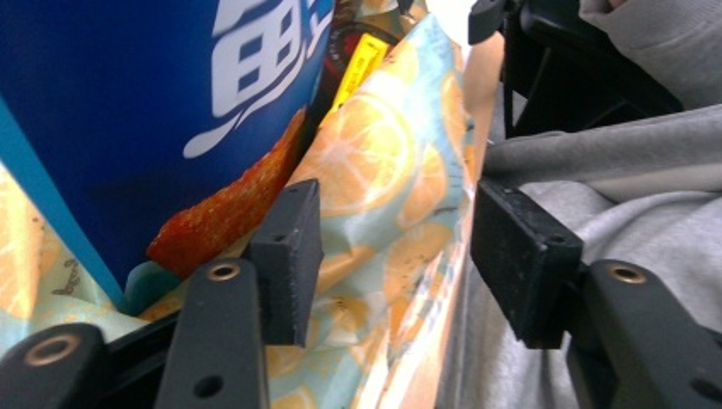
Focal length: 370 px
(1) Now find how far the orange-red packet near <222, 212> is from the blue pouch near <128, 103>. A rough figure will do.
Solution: 6 centimeters
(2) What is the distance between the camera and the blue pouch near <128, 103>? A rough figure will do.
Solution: 6 centimeters
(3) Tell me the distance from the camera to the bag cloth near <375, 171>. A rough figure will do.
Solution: 13 centimeters
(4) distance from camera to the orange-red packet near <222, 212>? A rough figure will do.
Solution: 11 centimeters
